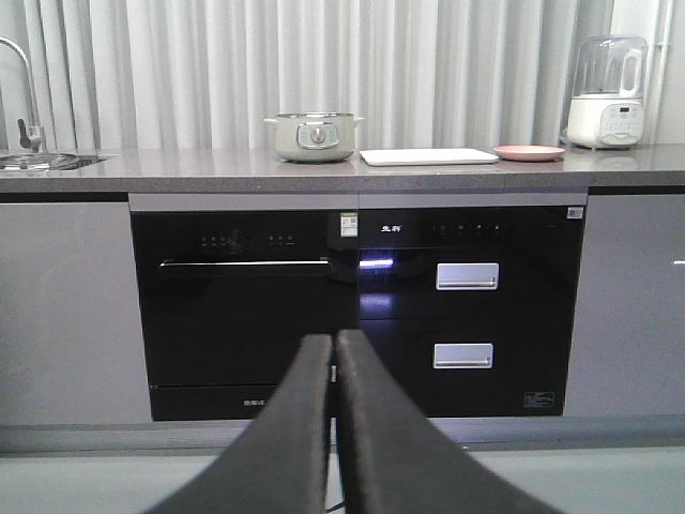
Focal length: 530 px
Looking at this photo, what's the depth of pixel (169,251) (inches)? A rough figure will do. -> Approx. 55 inches
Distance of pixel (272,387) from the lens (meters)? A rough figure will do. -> Approx. 1.51 meters
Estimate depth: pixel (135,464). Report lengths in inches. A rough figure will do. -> Approx. 60 inches
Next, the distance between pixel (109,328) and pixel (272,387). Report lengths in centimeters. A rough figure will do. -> Approx. 47 centimeters
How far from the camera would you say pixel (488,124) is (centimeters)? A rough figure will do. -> Approx. 195 centimeters
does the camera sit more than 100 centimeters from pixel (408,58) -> Yes
